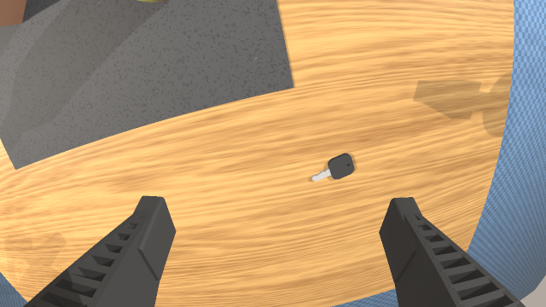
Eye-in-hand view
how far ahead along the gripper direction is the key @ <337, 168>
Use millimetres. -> Roughly 164 mm.
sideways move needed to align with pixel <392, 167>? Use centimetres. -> Should be 13.4 cm to the right.
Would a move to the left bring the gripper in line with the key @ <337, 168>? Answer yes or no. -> No
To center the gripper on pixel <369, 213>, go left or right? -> Right!
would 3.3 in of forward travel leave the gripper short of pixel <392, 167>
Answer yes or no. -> Yes
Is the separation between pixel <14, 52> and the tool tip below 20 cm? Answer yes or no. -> No
